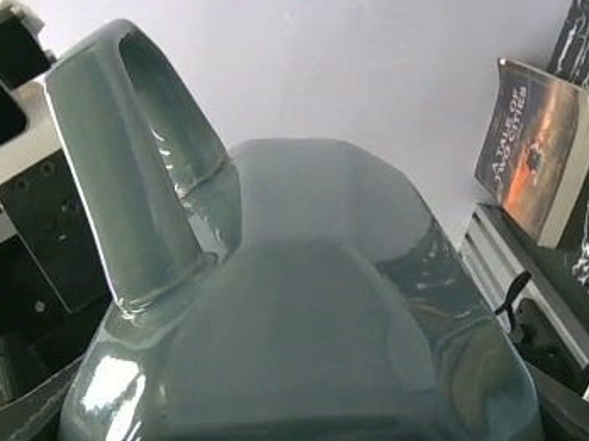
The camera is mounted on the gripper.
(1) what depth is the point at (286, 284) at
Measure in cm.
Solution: 9.1
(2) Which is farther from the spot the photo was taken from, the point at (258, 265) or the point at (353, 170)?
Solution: point at (353, 170)
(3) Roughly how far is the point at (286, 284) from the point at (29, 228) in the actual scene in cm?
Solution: 15.7
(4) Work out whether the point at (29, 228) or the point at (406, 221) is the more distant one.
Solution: point at (29, 228)
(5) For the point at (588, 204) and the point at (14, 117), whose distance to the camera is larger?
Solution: point at (588, 204)
